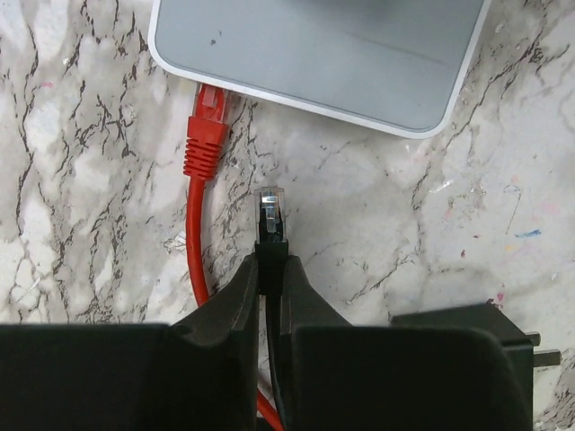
Checking: how far is the spot at pixel (531, 136) from my camera right now? (Unit: mm) 139 millimetres or so.
Find the distance between the spot at pixel (440, 232) and the camera. (Unit: mm) 148 millimetres.
The spot at pixel (179, 259) closer than 300 millimetres to the lens? Yep.
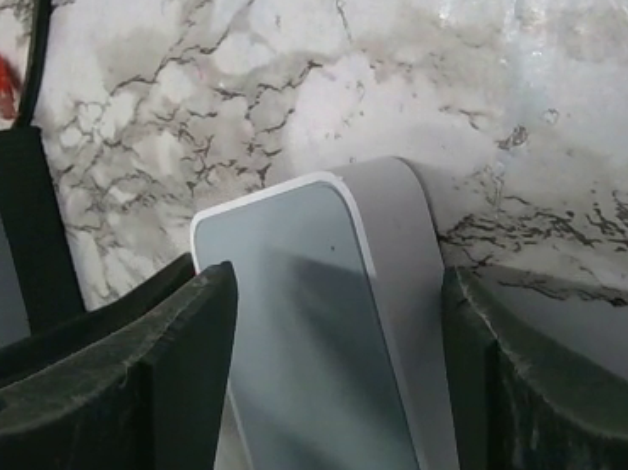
Checking: how far is the spot at pixel (508, 413) from my camera right now? (Unit: mm) 78 millimetres or so.
Find the distance between the spot at pixel (117, 209) and the camera. (Unit: mm) 280 millimetres.
The spot at pixel (38, 360) closer than 100 millimetres to the lens? Nope.
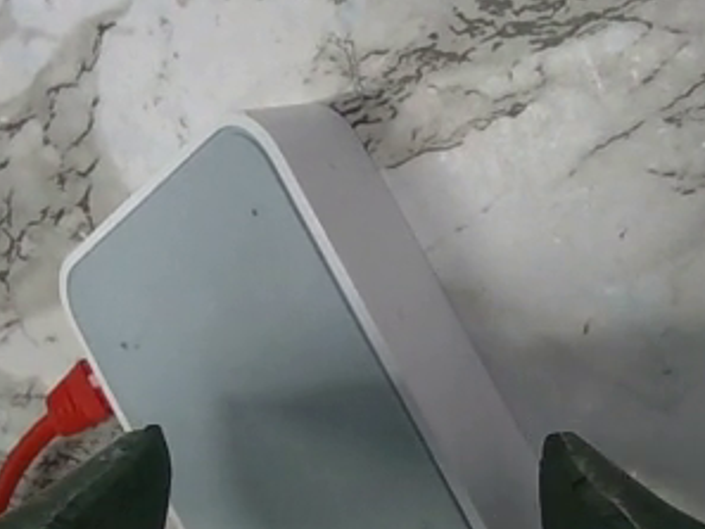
Checking: how far is the spot at pixel (60, 124) from my camera right now? (Unit: mm) 215 millimetres or so.
Find the distance between the spot at pixel (689, 155) and the camera. (Unit: mm) 134 millimetres.
The spot at pixel (530, 155) closer than 290 millimetres to the lens? Yep.
